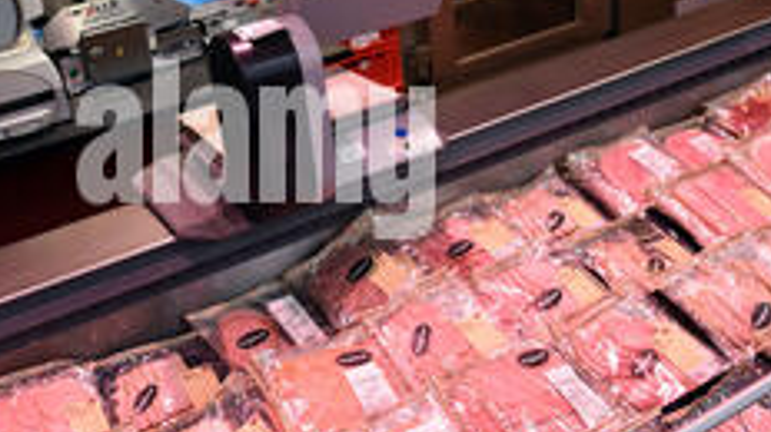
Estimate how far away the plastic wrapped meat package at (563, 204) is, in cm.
200.8
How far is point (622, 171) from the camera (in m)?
2.080
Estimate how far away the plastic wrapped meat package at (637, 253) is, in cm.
190.4
